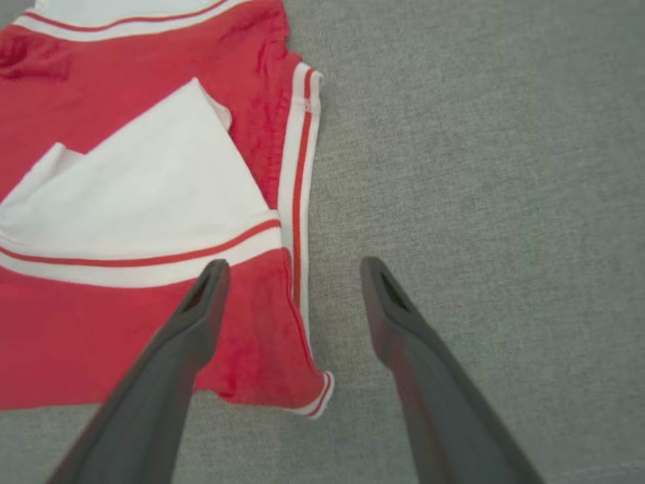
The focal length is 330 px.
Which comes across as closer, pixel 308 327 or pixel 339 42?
pixel 308 327

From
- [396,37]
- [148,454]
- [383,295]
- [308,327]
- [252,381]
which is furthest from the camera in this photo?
[396,37]

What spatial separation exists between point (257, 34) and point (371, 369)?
17.6cm

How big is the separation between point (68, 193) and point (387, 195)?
0.483ft

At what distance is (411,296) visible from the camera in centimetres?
15.1

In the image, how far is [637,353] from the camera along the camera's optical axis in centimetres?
14.4

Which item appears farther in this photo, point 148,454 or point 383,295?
point 383,295

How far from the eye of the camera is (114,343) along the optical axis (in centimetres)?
15.3

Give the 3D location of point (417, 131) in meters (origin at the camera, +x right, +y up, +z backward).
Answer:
(0.044, 0.052, -0.161)

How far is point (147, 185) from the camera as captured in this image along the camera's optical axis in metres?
0.142

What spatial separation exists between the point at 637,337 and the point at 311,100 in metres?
0.170

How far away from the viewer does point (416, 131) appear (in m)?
0.161

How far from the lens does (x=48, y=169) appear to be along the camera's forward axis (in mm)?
142

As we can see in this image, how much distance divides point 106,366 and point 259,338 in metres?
0.090

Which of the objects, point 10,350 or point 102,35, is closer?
point 10,350

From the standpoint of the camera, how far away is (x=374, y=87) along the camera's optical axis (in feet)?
0.546

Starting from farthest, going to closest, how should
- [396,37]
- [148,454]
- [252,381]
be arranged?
[396,37]
[252,381]
[148,454]

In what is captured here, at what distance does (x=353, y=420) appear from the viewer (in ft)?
0.488

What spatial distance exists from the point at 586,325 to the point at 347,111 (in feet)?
0.456

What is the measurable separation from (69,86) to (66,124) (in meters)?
0.026

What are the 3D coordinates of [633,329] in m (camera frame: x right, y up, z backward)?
(0.127, -0.036, -0.146)

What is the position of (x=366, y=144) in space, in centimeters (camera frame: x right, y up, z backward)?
(2.1, 4.7, -16.2)

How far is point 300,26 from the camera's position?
6.94 inches
